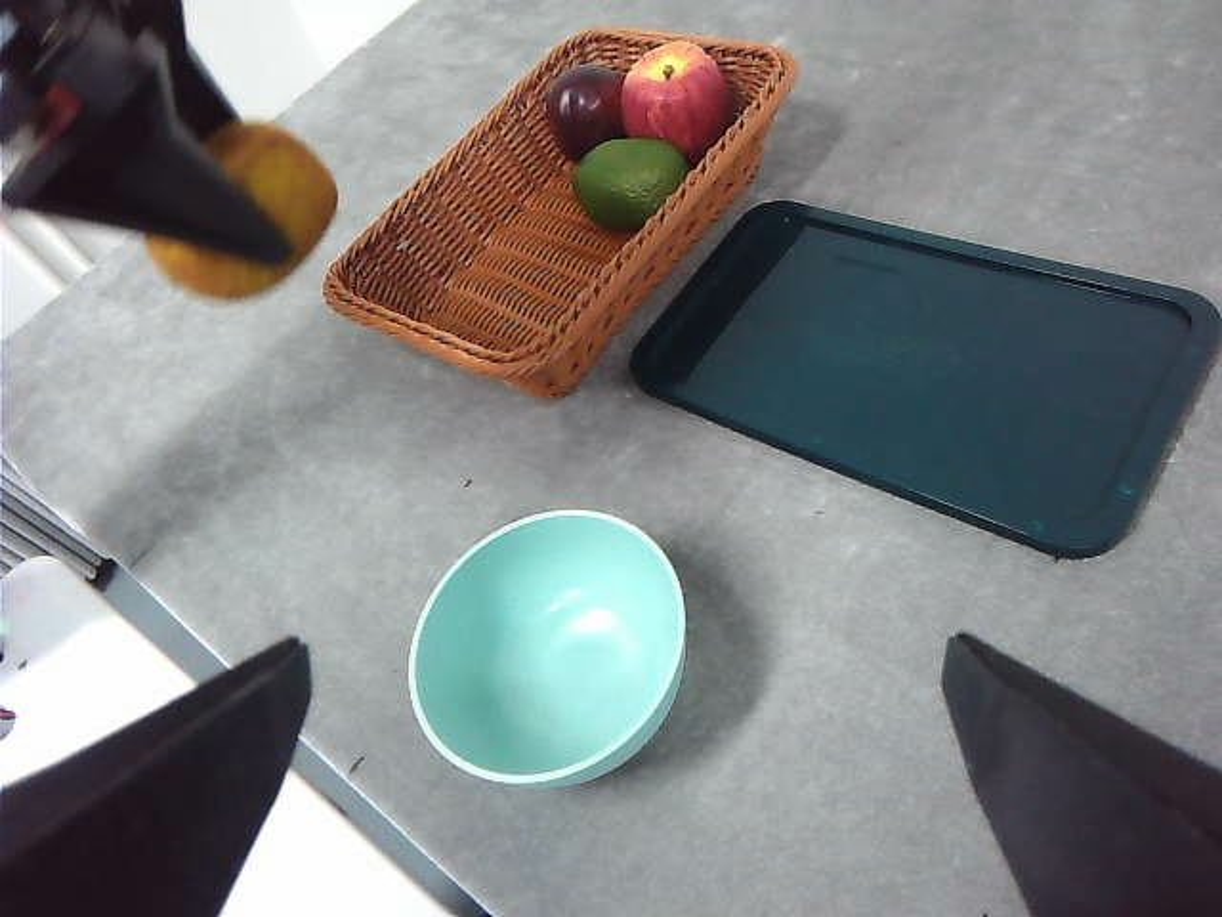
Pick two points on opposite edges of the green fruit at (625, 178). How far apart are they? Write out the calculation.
Real size ~ 6.2 cm
Edge pixels: (589, 215), (662, 142)
Apparent size = sqrt((662 - 589)**2 + (215 - 142)**2) = 103 px
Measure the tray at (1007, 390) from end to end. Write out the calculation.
Real size ~ 26.5 cm
Edge pixels: (706, 262), (1167, 441)
Apparent size = sqrt((1167 - 706)**2 + (441 - 262)**2) = 495 px
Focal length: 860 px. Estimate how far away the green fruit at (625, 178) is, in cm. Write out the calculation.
Depth = focal length * real size / apparent size = 860 * 6.2 / 103 = 51.8 cm
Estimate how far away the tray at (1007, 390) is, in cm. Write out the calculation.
Depth = focal length * real size / apparent size = 860 * 26.5 / 495 = 46.0 cm
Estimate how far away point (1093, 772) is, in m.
0.088
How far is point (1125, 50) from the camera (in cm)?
54.6
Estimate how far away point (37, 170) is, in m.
0.264
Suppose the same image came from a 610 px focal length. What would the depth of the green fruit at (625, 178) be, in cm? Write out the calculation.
Depth = focal length * real size / apparent size = 610 * 6.2 / 103 = 36.7 cm
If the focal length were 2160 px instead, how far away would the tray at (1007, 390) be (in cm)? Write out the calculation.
Depth = focal length * real size / apparent size = 2160 * 26.5 / 495 = 115.6 cm
